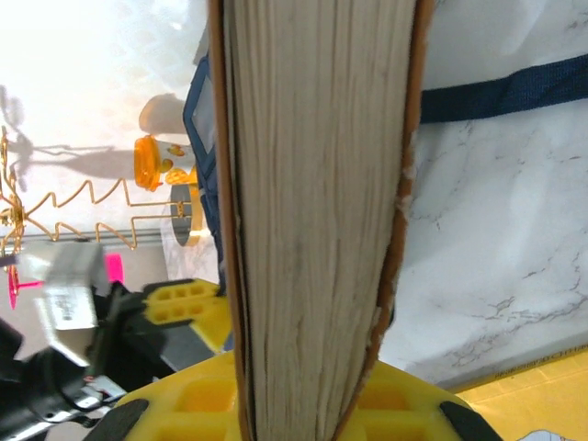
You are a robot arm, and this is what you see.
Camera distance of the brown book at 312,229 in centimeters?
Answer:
5.9 cm
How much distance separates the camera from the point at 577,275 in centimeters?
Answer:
19.6 cm
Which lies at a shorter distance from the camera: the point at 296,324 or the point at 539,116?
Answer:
the point at 296,324
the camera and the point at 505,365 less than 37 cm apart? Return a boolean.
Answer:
true
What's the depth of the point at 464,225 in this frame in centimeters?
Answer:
25.0 cm
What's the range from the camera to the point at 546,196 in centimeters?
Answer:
20.7 cm
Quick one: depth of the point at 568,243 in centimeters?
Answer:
19.9 cm
